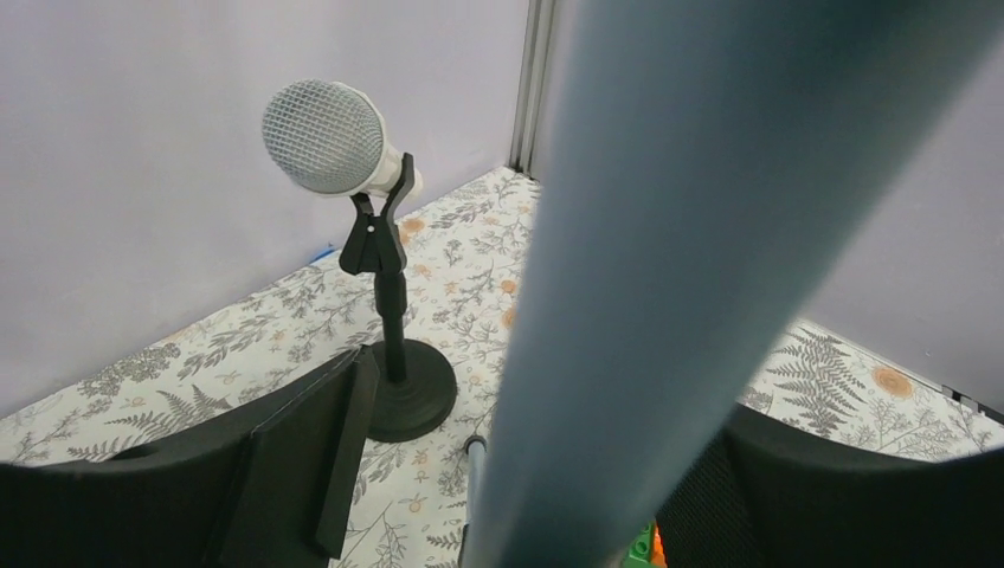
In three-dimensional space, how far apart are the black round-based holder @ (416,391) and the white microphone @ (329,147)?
roughly 29.5 cm
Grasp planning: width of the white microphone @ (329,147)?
roughly 4.9 cm
